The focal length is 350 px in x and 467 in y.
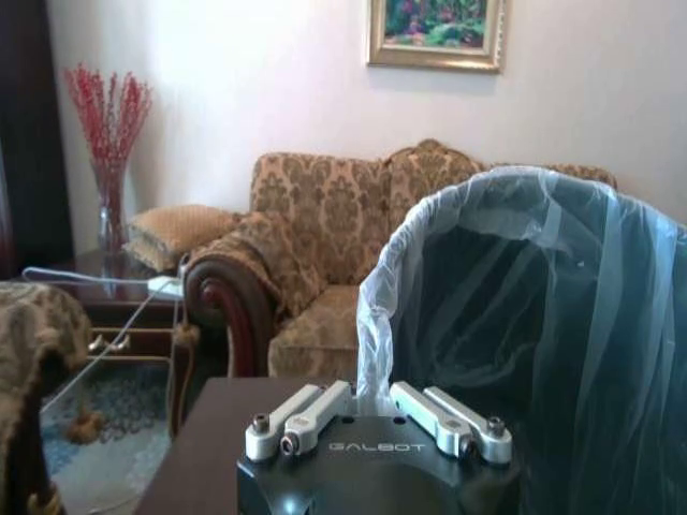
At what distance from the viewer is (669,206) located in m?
2.34

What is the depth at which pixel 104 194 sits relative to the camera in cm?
195.2

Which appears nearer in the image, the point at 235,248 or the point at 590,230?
the point at 590,230

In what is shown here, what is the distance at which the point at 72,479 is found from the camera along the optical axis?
4.303ft

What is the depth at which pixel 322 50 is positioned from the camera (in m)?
2.14

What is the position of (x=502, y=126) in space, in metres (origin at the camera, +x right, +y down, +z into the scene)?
(1.013, -0.660, 2.256)

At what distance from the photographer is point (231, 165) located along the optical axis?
218.0 centimetres

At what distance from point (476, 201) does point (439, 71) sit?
7.081ft

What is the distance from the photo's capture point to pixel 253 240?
147.2 cm

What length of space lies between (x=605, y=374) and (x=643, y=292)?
0.179 feet

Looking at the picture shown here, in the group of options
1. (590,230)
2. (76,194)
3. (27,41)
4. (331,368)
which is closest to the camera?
(590,230)

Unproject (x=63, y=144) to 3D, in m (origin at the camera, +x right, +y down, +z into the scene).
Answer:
(-1.721, -0.533, 2.106)

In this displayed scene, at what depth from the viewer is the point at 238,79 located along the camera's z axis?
212.3 centimetres

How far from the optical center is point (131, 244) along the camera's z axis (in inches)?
70.35

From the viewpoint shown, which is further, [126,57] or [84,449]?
[126,57]

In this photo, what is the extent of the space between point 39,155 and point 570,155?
3.22 metres

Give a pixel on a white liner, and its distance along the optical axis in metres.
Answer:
(515, 310), 0.303 metres

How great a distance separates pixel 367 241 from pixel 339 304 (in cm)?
43.4
